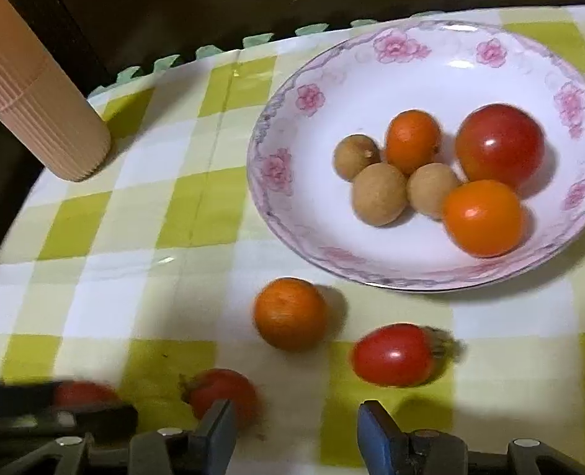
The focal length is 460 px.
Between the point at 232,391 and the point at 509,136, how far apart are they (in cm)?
15.9

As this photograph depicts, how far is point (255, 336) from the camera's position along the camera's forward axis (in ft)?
0.71

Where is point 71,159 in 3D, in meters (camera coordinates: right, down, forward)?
(-0.165, -0.063, 0.317)

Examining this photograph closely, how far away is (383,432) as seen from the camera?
0.10 meters

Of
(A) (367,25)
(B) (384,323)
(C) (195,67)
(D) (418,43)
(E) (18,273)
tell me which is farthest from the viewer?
(C) (195,67)

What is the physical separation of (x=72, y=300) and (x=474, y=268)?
0.771ft

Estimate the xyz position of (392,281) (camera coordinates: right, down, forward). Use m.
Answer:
(0.038, 0.016, 0.173)

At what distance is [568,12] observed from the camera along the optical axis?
0.870 ft

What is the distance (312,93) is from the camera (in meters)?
0.27

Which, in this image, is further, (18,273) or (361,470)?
(18,273)

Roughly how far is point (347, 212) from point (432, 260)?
5.2 cm

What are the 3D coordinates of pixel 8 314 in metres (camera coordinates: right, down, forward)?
(-0.203, 0.049, 0.283)

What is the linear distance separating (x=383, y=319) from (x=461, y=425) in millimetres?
59

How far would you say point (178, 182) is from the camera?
297mm

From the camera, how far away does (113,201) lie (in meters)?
0.31

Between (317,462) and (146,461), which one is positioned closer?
(146,461)

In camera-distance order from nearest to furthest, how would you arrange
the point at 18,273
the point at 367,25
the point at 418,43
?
the point at 418,43, the point at 18,273, the point at 367,25

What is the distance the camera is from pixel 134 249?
27.5cm

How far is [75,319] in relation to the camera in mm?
260

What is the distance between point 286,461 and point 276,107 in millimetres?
186

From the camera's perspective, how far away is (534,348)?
6.72 inches

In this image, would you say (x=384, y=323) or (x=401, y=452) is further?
(x=384, y=323)

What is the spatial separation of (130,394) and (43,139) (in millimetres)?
196
